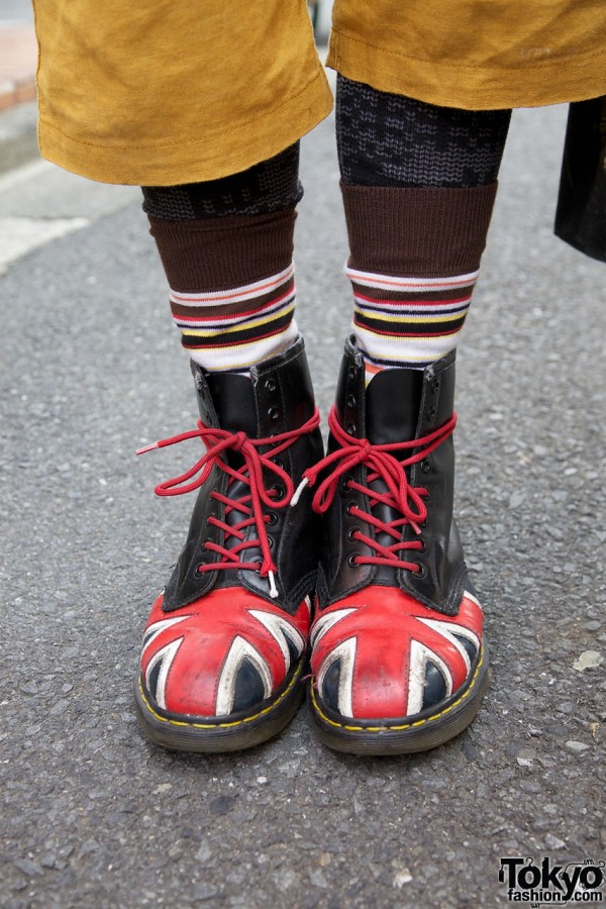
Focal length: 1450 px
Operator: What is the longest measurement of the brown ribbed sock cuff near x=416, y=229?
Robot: At full length, the brown ribbed sock cuff near x=416, y=229 measures close to 8.9 cm.
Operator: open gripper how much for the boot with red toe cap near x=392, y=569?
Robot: The boot with red toe cap near x=392, y=569 is roughly 9.5 cm across.
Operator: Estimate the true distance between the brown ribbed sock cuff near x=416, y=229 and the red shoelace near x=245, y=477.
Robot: Going straight from the brown ribbed sock cuff near x=416, y=229 to the red shoelace near x=245, y=477 covers 20.0 cm.
